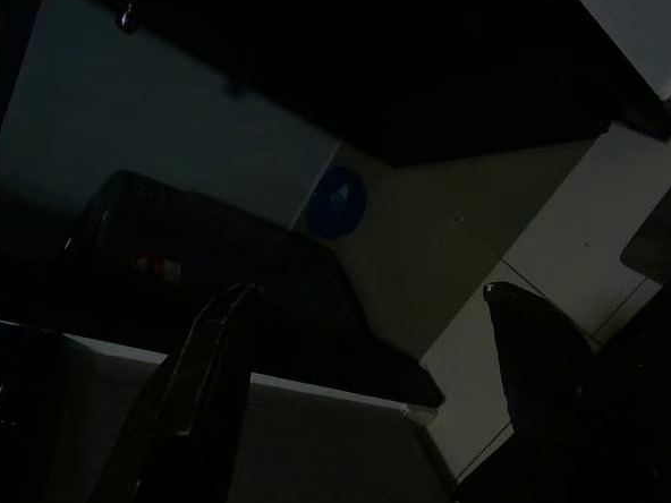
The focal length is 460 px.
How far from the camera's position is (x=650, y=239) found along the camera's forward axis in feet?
2.622

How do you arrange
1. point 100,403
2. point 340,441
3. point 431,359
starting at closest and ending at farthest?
point 100,403, point 340,441, point 431,359

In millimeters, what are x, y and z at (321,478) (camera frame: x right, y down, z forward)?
(-22, 346, 708)

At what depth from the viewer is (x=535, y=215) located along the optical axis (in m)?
1.007

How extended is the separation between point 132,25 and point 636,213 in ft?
3.608

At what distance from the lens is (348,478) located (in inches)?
29.01

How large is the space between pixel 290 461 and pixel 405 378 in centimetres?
37.4

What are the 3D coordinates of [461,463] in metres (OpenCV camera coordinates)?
(0.250, 0.421, 0.918)

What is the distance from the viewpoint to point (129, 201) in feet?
3.718

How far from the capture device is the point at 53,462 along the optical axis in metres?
0.531

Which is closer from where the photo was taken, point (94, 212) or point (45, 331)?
point (45, 331)

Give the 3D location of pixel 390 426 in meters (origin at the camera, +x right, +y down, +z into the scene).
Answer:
(0.106, 0.338, 0.896)

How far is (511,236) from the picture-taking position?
3.415 feet

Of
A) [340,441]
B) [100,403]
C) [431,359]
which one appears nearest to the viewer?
[100,403]

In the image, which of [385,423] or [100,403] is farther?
[385,423]

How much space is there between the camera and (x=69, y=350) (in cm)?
66.2

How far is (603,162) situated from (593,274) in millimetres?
238

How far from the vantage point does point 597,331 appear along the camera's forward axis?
32.18 inches

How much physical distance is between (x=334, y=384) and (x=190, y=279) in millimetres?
395

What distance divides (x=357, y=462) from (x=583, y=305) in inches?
19.61

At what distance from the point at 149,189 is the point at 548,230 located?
3.218 ft

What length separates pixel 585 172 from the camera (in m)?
0.943

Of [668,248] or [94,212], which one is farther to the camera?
[94,212]
